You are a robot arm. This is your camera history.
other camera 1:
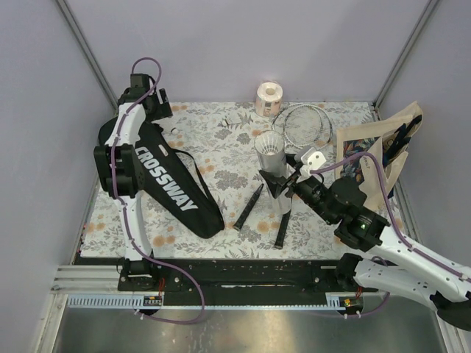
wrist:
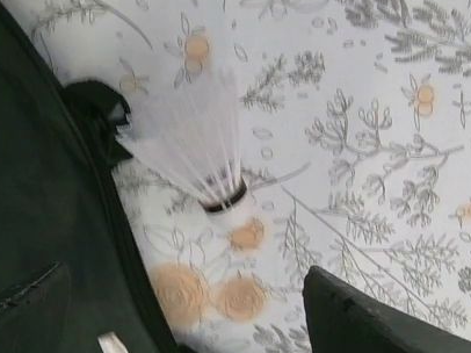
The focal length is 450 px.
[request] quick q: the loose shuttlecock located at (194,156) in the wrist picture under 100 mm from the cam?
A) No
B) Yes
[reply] A)
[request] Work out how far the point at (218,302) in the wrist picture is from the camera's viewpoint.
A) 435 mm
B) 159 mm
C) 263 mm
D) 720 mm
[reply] C)
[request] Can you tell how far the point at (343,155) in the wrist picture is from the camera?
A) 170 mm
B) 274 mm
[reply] B)
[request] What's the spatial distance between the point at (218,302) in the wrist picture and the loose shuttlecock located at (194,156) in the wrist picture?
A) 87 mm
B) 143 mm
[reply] A)
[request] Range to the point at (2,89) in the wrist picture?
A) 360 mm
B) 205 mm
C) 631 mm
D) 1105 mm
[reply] B)
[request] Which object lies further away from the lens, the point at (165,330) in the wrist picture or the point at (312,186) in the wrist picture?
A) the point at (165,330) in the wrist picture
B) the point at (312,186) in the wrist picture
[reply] B)
